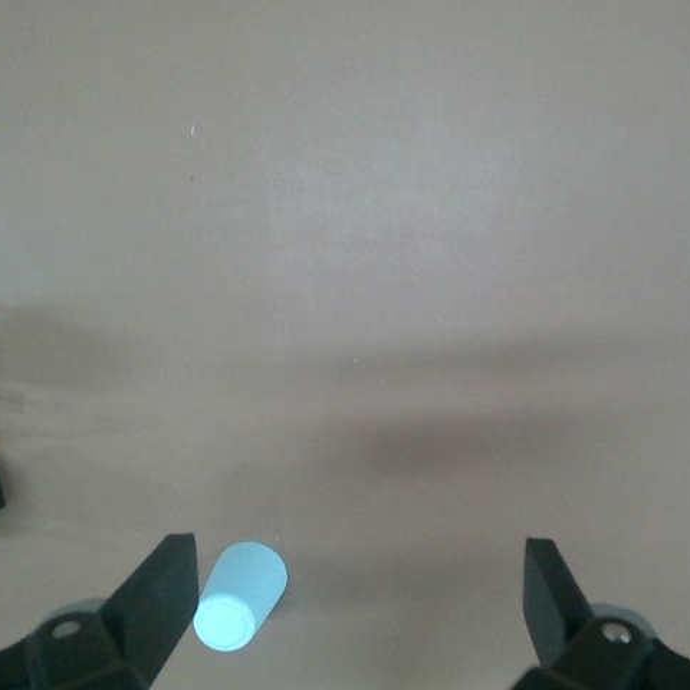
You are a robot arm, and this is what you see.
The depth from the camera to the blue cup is 50 cm.
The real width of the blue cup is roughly 7 cm.
